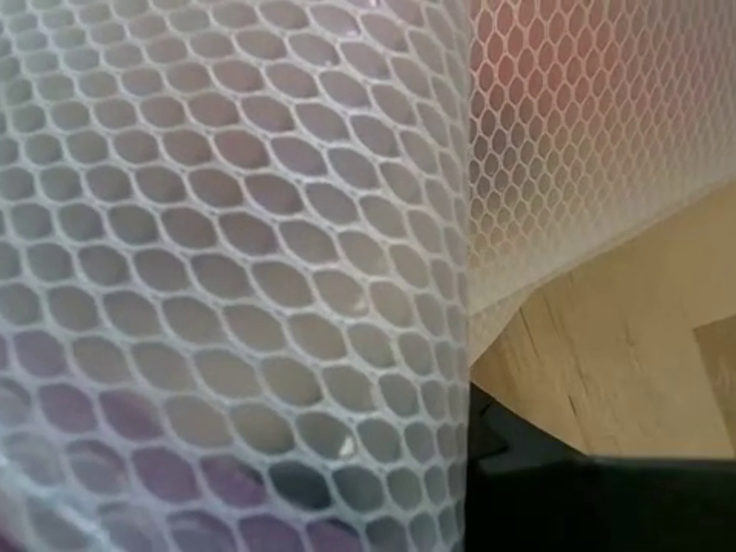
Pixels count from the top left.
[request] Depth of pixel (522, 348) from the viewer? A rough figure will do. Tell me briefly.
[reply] From the viewpoint of this photo, pixel (522, 348) is 0.17 meters away.
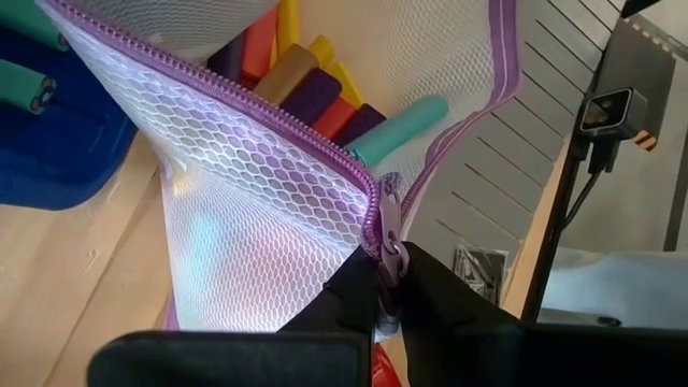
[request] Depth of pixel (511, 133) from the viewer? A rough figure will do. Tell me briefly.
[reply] From the viewpoint of this photo, pixel (511, 133) is 0.37 meters away.
